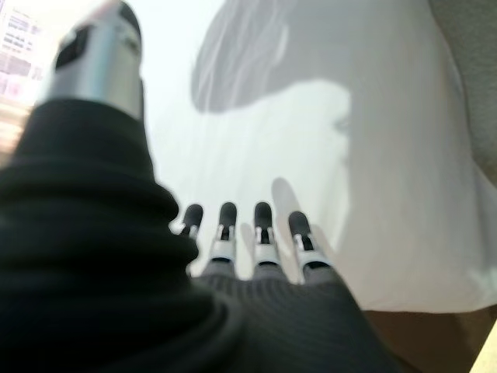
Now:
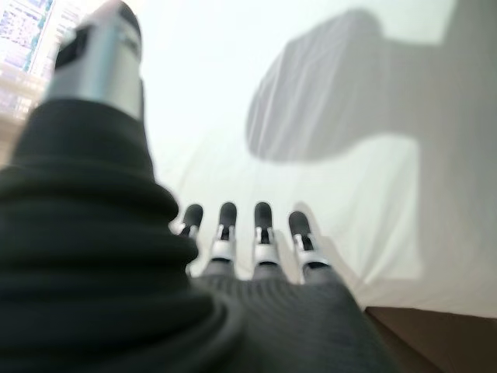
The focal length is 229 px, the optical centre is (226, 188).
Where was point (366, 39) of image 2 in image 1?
[277, 25]
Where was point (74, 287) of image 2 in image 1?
on the gripper
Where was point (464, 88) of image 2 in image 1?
[369, 67]
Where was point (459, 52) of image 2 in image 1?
[363, 30]
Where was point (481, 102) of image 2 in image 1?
[386, 79]
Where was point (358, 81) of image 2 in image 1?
[272, 70]
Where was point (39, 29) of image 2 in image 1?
out of view
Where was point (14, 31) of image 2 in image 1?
out of view
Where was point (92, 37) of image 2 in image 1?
on the gripper
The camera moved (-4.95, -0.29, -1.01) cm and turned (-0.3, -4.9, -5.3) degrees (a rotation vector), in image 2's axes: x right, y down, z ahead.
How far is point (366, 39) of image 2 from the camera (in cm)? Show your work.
Same point in image 1: (277, 25)
Lens distortion: small
Without the rotation = (277, 25) rotated by (0.3, 4.9, 5.3) degrees = (314, 25)
Parallax in x = 314 - 366 = -52 px
Pixels from centre = 314 - 226 = 88 px
Depth = (focal length * move right - pixels from centre * move ahead) / parallax = (229 * (-4.95) - 88 * (-1.01)) / (-52) = (-1133.55 - (-88.88)) / (-52) = -1044.67 / (-52) = 20.1 cm
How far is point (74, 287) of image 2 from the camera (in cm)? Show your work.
Same point in image 1: it moves with the camera, so can't triangulate
Estimated depth: about 4.6 cm
